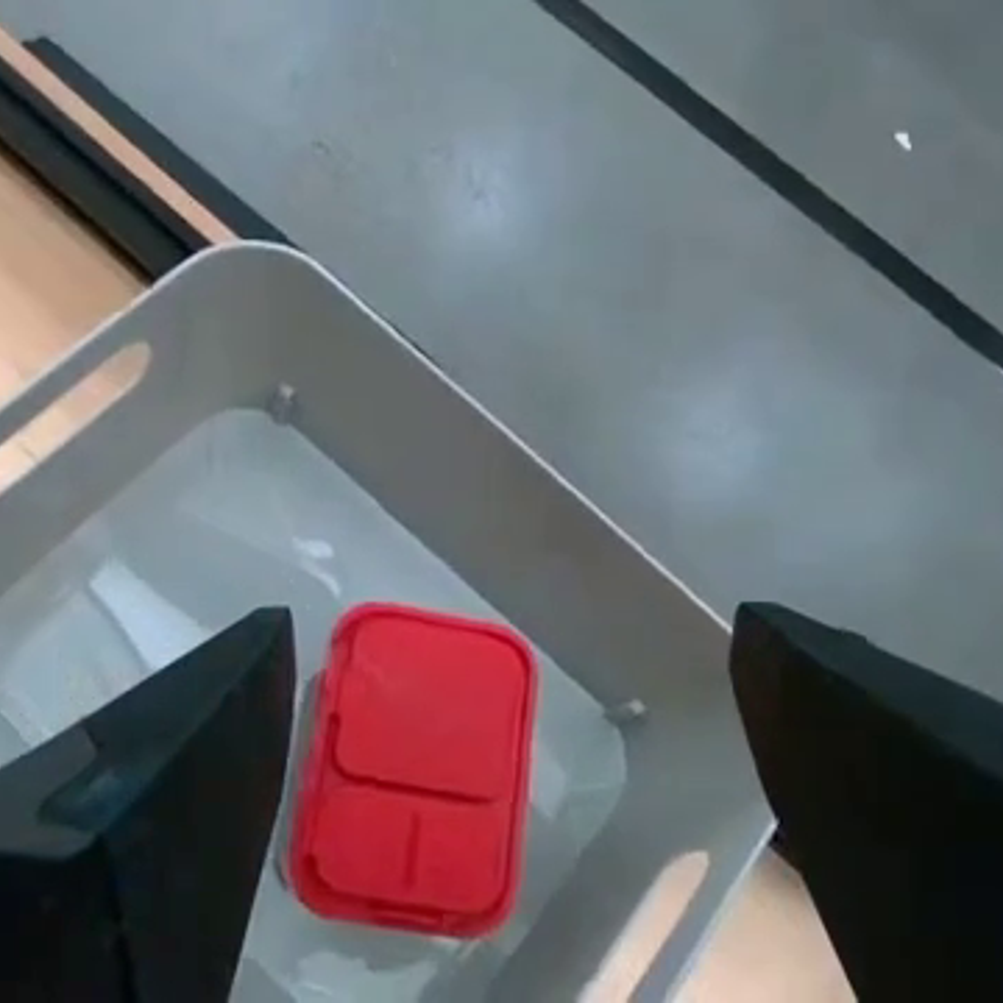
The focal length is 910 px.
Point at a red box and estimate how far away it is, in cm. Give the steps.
Position in the image: (419, 764)
Opposite edges: (397, 928), (432, 612)
Size in pixels = √((432 − 397)² + (928 − 612)²) = 318 px
Actual size ≈ 6.5 cm
Depth = focal length × actual size / size in pixels = 910 × 6.5 / 318 = 18.6 cm
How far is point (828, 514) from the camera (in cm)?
136.7
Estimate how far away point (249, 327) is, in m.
0.253
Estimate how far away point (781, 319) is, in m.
1.476
